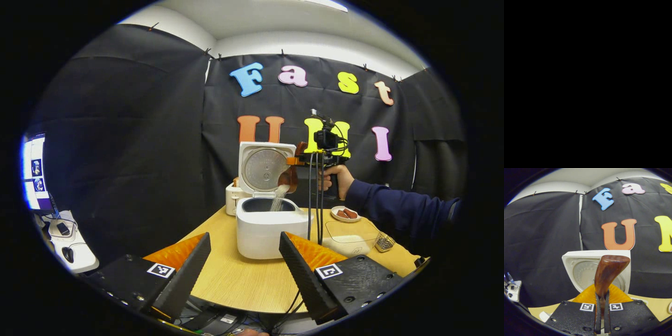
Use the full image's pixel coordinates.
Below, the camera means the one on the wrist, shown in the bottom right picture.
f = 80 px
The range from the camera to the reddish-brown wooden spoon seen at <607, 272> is 8 centimetres.
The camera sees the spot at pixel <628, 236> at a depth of 47 centimetres.
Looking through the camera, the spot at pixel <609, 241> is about 60 centimetres away.
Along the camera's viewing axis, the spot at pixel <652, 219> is 32 centimetres out.
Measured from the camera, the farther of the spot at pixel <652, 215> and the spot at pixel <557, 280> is the spot at pixel <557, 280>.
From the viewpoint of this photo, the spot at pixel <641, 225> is 39 centimetres away.
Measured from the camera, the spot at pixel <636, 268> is 43 centimetres away.
